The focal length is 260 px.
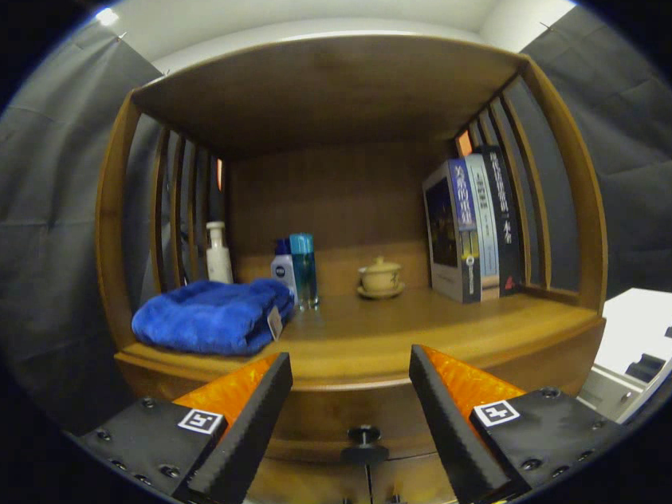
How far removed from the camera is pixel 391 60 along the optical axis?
0.236m

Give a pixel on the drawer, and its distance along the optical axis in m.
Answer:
(351, 422), 0.175 m

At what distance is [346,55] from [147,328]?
0.427 metres

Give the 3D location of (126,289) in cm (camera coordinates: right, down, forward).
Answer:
(-26.6, 5.4, 24.7)

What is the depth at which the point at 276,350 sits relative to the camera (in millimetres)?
248

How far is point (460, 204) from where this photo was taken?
1.120 ft

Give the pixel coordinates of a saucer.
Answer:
(380, 294)

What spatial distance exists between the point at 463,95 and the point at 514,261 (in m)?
0.318

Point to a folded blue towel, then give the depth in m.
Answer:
[208,316], 0.229 m

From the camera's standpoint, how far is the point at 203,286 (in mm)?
344

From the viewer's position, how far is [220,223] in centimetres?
44.1

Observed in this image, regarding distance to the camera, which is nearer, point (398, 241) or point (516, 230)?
point (516, 230)

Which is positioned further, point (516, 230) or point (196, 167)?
point (196, 167)

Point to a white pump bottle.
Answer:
[218, 253]

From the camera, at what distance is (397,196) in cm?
53.2

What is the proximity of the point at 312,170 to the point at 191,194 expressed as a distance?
0.865ft

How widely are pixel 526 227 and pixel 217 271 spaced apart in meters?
0.516

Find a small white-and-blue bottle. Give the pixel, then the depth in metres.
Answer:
[284, 266], 0.457 metres

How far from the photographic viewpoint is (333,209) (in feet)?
1.780

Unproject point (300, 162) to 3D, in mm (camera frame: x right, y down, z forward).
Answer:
(-81, -228, 547)

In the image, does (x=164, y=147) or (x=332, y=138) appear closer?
(x=164, y=147)

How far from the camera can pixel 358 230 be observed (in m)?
0.539
